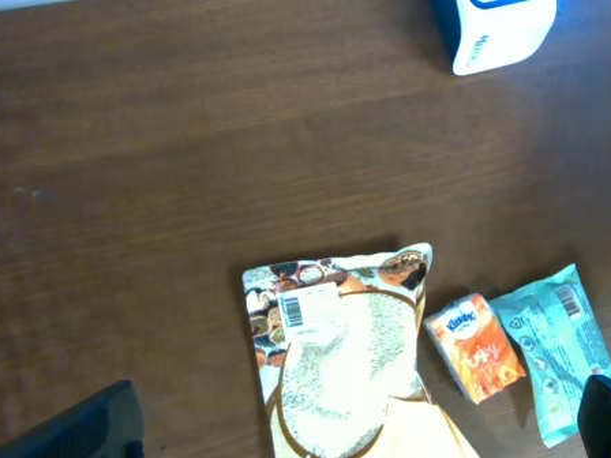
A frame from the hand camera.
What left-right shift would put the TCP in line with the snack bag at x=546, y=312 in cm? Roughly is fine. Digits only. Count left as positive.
-15
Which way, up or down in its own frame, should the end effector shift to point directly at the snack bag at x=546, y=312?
down
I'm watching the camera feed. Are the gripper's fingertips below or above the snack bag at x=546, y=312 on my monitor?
below
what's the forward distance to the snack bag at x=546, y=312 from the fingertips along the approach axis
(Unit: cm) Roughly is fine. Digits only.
23
